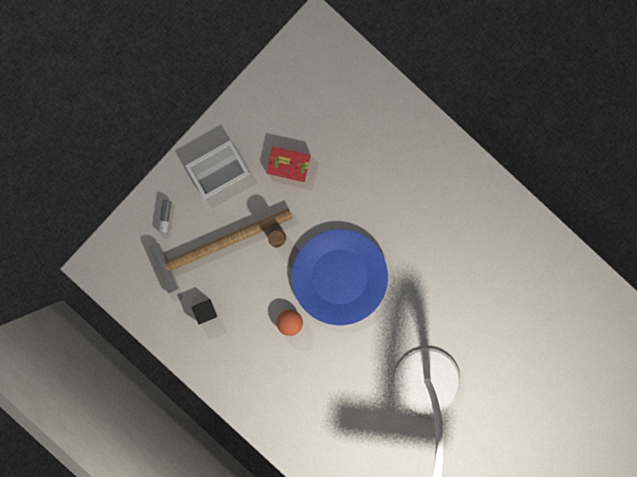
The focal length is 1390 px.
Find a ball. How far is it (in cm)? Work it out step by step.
Position in the image: (289, 323)
Edges: (276, 322), (302, 322)
Size in pixels = 302 − 276 = 26 px
Actual size ≈ 5.5 cm
Depth = focal length × actual size / size in pixels = 1390 × 5.5 / 26 = 294.0 cm
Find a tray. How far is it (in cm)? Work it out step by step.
Position in the image: (217, 169)
Edges: (195, 182), (239, 157)
Size in pixels = √((239 − 195)² + (182 − 157)²) = 51 px
Actual size ≈ 11.2 cm
Depth = focal length × actual size / size in pixels = 1390 × 11.2 / 51 = 305.3 cm
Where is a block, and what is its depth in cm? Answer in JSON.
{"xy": [204, 312], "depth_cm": 302.6}
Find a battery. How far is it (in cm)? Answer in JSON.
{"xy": [164, 216], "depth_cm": 304.0}
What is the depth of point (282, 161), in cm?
302.8
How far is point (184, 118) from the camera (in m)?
3.77
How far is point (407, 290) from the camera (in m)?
3.06
